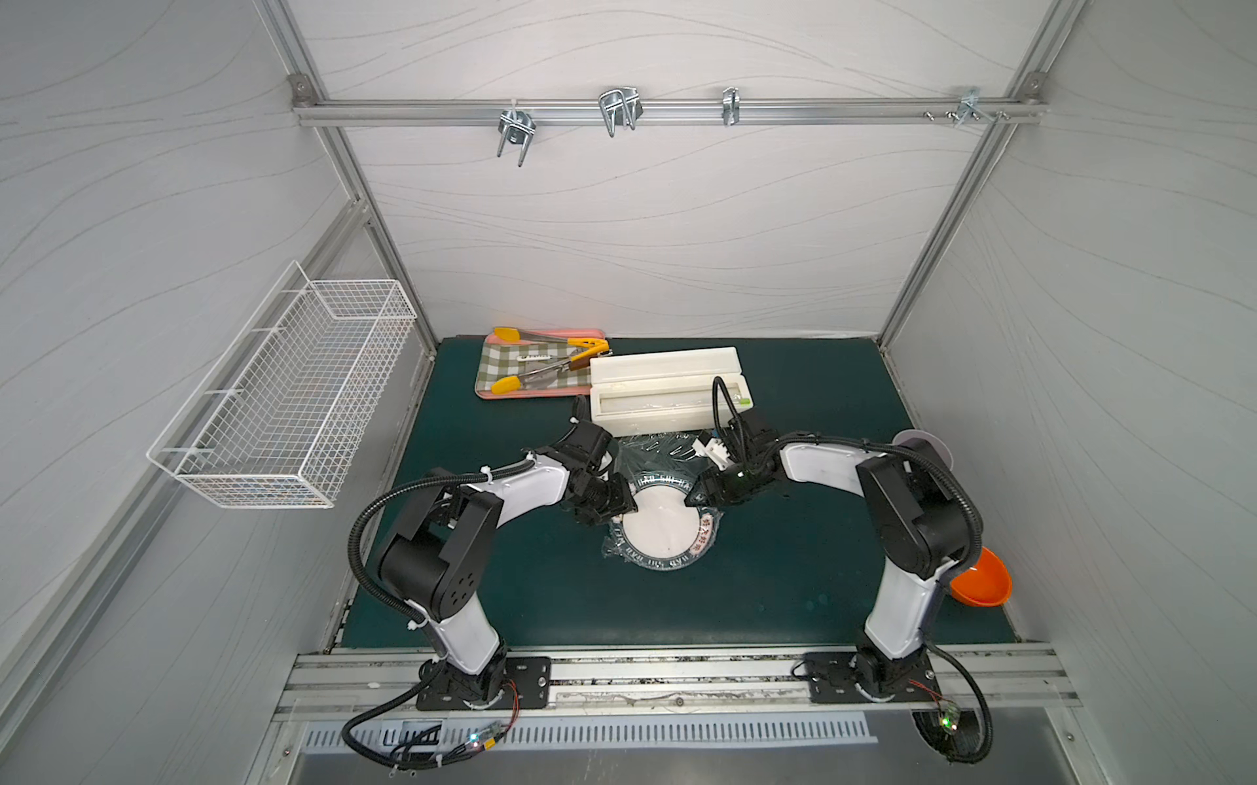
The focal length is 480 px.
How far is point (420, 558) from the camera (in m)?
0.475
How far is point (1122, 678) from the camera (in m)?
0.669
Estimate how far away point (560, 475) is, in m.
0.660
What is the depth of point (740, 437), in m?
0.812
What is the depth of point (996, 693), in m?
0.745
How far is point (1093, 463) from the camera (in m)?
0.710
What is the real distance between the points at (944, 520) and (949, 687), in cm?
44.8
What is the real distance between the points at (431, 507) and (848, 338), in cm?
113.3
